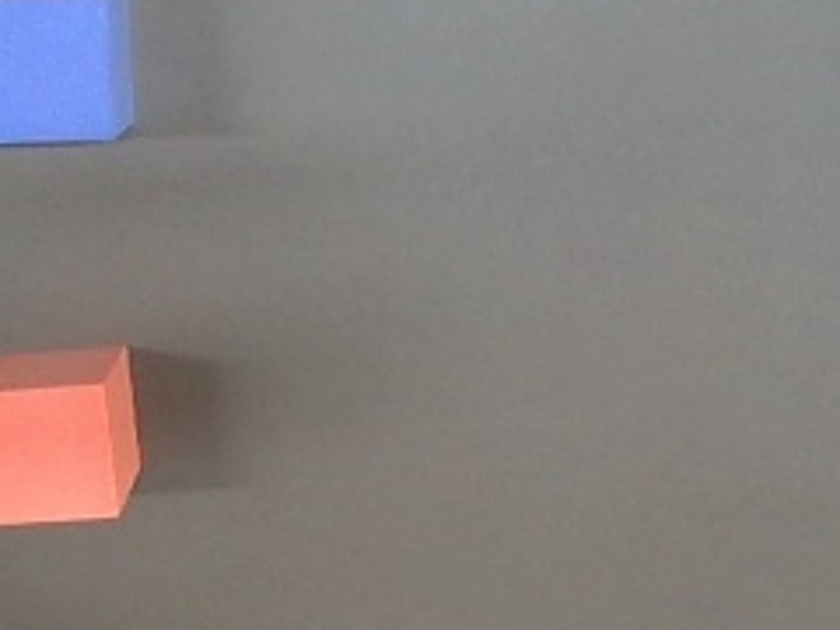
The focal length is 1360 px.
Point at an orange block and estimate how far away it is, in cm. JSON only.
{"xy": [47, 414], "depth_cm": 57.8}
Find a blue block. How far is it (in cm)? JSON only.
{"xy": [47, 57], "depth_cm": 54.5}
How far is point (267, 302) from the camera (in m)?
0.624
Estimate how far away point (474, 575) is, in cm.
64.5
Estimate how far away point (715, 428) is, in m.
0.629
